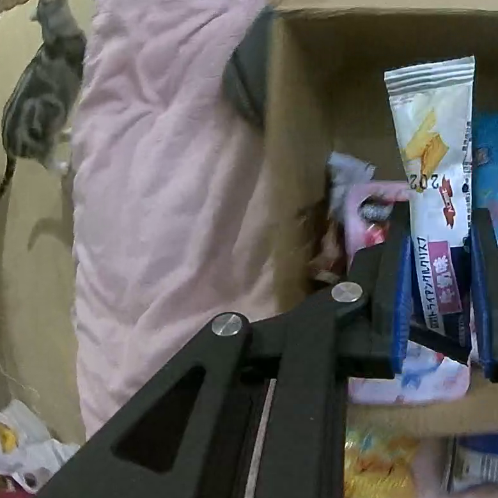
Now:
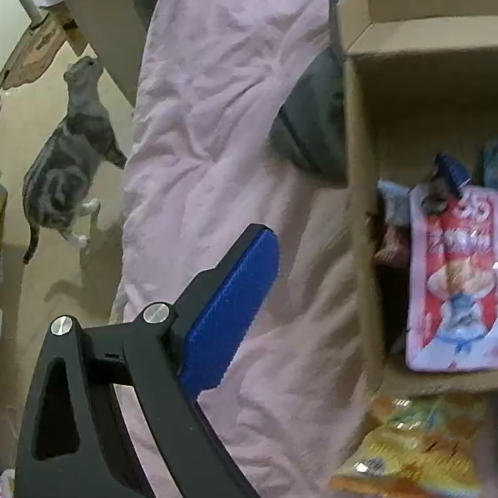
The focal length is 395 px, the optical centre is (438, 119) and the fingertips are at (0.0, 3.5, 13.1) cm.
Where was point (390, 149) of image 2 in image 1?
[351, 112]
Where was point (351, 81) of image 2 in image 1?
[280, 44]
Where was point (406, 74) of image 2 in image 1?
[364, 31]
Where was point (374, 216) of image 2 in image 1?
[315, 208]
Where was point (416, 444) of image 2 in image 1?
[349, 465]
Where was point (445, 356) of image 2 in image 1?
[390, 390]
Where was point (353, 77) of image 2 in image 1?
[284, 38]
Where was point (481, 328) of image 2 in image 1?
[432, 361]
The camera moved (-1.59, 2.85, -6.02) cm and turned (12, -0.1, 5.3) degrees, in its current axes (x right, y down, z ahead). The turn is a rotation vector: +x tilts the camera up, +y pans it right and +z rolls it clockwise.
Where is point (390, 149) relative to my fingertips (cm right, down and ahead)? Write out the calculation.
Same point in image 1: (351, 112)
Lens distortion: small
Without the rotation = (351, 112) rotated by (-12, 0.1, -5.3) degrees = (354, 204)
Shift in y = 204 - 149 = 55 px
Pixels from centre = 204 - 119 = 85 px
Depth = (focal length * move down - pixels from centre * move ahead) / shift = (395 * 2.85 - 85 * (-6.02)) / 55 = (1125.75 - (-511.7)) / 55 = 1637.45 / 55 = 29.8 cm
Right of the camera = (x - centre x) * depth / focal length = (390 - 438) * 29.8 / 395 = -3.6 cm
Down from the camera = (y - centre y) * depth / focal length = (149 - 119) * 29.8 / 395 = 2.3 cm
Offset = (right, down, depth) - fingertips = (-3.6, 2.3, 29.8) - (0.0, 3.5, 13.1) = (-3.6, -1.2, 16.7) cm
If I closed now, would that point be between the fingertips? no
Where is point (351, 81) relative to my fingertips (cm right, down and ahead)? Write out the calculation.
Same point in image 1: (280, 44)
Lens distortion: too large to triangulate
Estimated depth ~ 20.5 cm
Right of the camera = (x - centre x) * depth / focal length = (351 - 438) * 20.5 / 395 = -4.5 cm
Down from the camera = (y - centre y) * depth / focal length = (81 - 119) * 20.5 / 395 = -2.0 cm
Offset = (right, down, depth) - fingertips = (-4.5, -2.0, 20.5) - (0.0, 3.5, 13.1) = (-4.5, -5.5, 7.4) cm
If I closed now, would that point be between the fingertips? no
